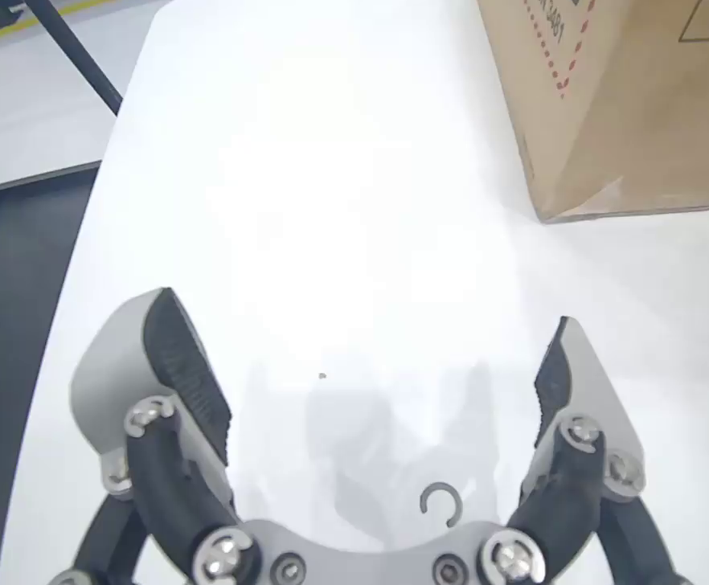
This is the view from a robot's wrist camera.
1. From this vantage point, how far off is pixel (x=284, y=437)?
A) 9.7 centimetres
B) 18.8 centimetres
B
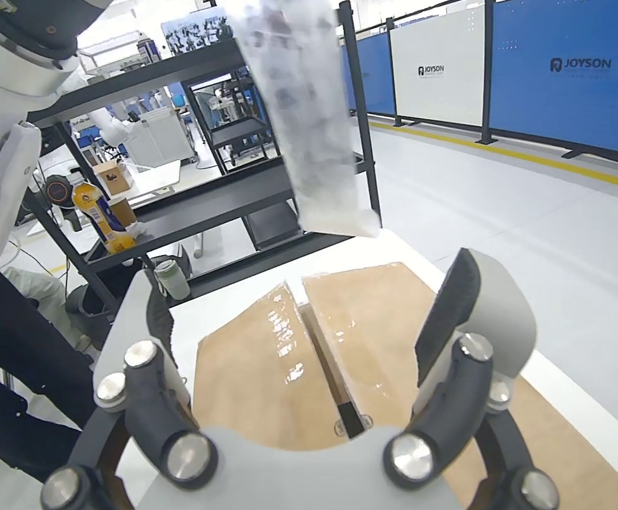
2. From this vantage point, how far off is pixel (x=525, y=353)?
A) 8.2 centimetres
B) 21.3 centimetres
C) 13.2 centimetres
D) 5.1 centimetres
A
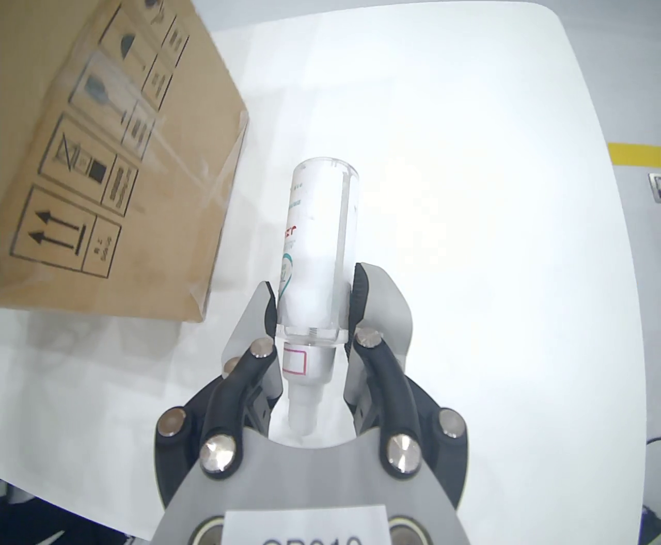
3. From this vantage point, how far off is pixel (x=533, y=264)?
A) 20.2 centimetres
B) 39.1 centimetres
A
